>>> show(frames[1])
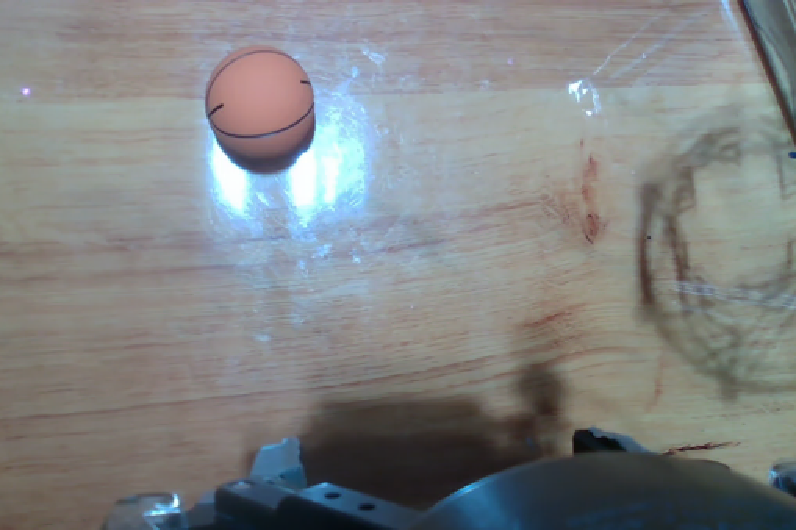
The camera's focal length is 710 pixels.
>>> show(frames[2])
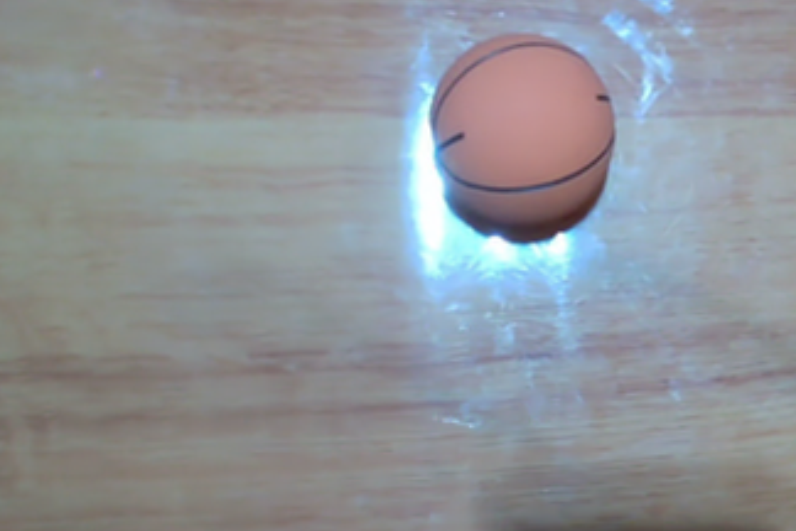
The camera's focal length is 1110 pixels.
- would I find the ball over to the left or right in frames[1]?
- Left
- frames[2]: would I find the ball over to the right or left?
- Right
